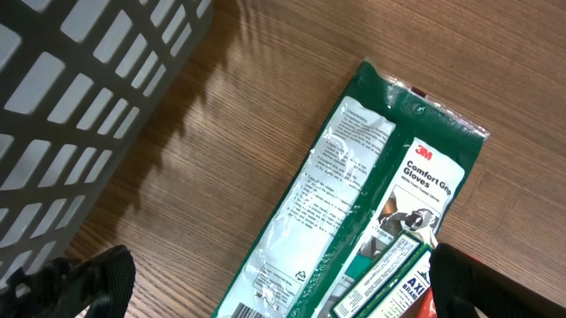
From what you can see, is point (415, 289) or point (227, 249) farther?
point (227, 249)

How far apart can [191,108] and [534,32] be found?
0.34m

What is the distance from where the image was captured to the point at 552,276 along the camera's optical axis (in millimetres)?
256

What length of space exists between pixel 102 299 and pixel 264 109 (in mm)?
206

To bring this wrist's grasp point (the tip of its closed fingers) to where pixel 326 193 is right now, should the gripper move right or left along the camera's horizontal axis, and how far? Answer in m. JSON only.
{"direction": "right", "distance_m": 0.036}

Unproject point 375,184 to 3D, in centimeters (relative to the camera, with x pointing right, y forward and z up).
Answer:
(7.6, 23.9, -2.0)

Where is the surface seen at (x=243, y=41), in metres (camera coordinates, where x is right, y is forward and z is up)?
(-0.038, 0.269, 0.111)

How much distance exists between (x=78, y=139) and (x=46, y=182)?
1.09 inches

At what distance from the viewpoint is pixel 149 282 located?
0.801ft

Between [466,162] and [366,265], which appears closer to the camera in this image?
[366,265]

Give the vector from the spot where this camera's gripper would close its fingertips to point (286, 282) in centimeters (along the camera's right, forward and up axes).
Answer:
(0.3, 13.3, -6.4)

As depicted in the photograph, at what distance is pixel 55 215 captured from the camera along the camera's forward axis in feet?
0.59

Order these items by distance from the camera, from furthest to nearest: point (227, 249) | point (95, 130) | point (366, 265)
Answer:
point (227, 249) → point (366, 265) → point (95, 130)

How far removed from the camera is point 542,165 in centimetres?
26.6

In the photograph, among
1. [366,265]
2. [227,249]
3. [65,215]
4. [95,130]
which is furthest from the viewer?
[227,249]

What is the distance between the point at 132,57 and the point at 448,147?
0.845 feet

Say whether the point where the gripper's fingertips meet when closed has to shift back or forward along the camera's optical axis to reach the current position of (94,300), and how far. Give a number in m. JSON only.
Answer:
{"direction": "back", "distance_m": 0.021}

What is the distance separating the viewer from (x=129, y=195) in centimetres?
25.1

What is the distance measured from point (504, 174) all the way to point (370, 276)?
16.3 cm

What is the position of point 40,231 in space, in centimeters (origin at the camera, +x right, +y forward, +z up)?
(-14.9, 17.3, -4.4)

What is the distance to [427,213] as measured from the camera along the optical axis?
24.3 cm

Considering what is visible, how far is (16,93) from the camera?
0.11 m

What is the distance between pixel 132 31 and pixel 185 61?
3.86 inches

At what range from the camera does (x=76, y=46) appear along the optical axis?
0.12 metres

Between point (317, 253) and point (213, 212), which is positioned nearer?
point (317, 253)

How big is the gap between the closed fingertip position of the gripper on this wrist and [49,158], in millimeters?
133

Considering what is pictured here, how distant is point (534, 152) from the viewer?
26.7 cm
